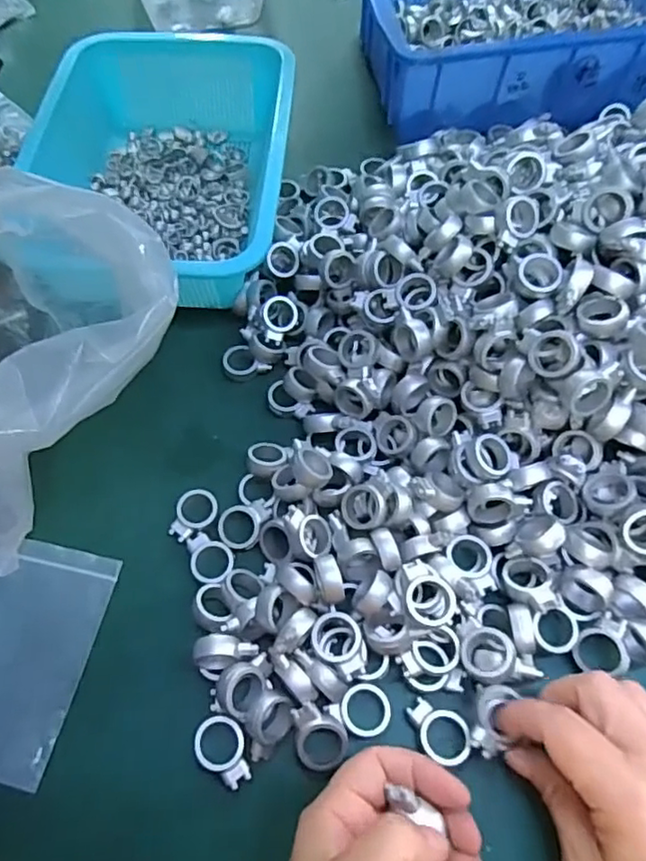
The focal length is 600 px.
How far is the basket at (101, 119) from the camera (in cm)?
48.2
